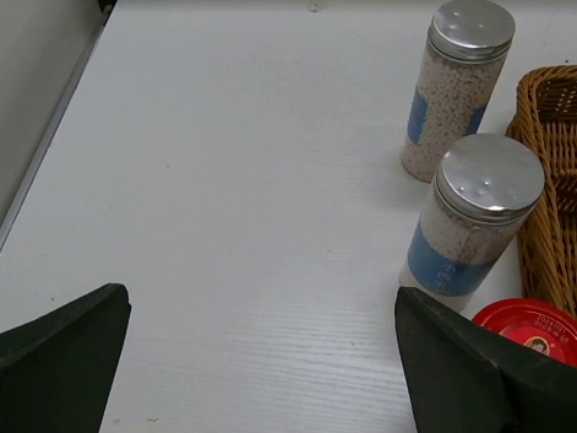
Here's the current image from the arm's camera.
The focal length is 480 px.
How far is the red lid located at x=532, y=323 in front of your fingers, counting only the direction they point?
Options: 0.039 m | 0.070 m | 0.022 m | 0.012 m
0.039 m
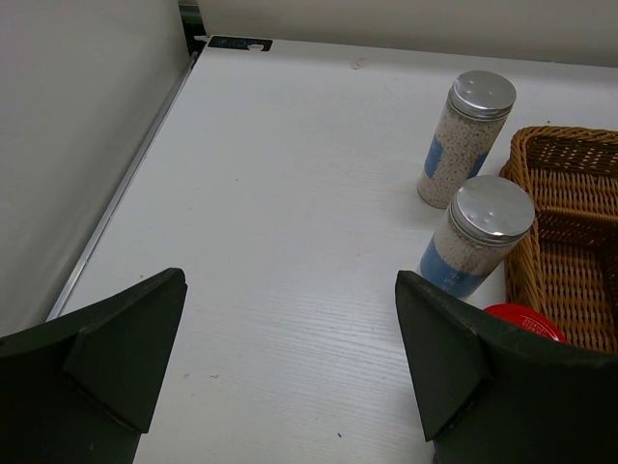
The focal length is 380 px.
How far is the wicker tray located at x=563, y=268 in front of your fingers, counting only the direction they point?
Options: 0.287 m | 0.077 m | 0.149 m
0.149 m
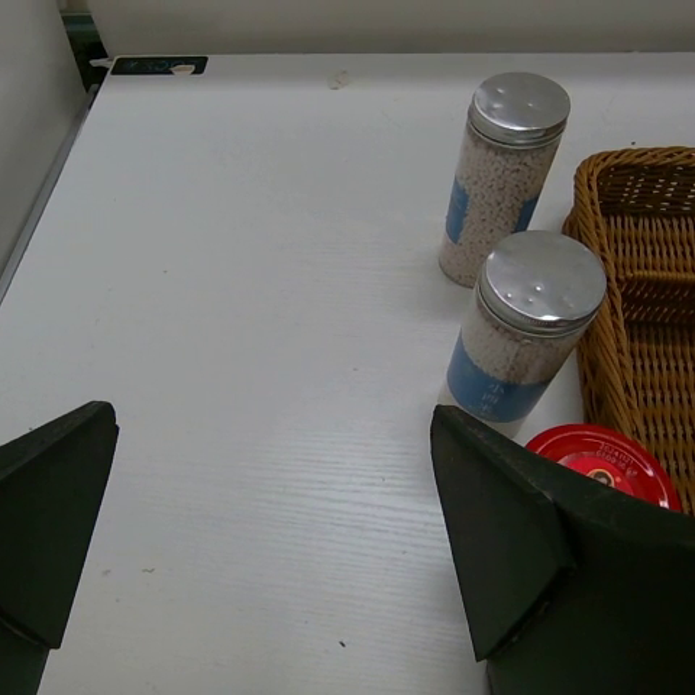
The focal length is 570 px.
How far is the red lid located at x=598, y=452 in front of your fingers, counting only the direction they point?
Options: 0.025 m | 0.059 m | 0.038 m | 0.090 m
0.038 m
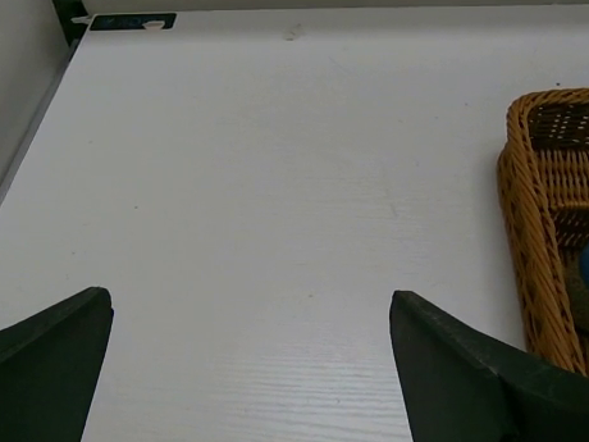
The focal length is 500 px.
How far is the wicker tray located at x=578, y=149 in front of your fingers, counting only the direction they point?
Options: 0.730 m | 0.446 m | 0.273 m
0.273 m
